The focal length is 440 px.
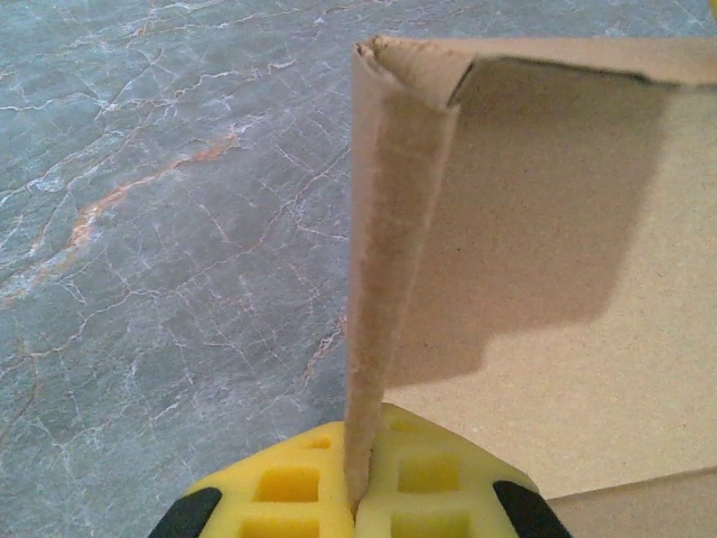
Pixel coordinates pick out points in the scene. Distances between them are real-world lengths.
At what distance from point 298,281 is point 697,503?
6.17 inches

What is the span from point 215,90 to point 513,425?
19.6 centimetres

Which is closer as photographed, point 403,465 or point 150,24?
point 403,465

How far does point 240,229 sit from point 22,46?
0.492ft

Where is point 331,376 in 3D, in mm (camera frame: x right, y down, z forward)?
(-8, 38, 160)

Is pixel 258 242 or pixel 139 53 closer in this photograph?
pixel 258 242

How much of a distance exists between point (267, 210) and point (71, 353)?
0.090m

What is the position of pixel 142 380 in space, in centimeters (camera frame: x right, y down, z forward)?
(-7.3, 3.8, 15.2)

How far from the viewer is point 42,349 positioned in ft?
0.500

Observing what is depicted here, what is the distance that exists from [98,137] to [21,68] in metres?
0.058

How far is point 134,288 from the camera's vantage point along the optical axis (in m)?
0.166

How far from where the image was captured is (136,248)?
17.3 centimetres

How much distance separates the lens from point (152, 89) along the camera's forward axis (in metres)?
0.211

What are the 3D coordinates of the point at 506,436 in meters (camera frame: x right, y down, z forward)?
(0.046, 0.049, 0.130)

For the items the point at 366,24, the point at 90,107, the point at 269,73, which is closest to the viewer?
the point at 90,107

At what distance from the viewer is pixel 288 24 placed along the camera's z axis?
243 millimetres

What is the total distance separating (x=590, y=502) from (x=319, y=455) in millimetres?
117

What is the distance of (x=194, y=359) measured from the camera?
157 mm

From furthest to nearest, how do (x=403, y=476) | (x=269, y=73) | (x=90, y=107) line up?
(x=269, y=73), (x=90, y=107), (x=403, y=476)

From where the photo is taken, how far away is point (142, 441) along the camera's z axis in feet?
0.470

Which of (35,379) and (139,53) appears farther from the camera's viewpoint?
(139,53)

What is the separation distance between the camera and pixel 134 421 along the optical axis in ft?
0.478

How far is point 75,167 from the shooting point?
186mm
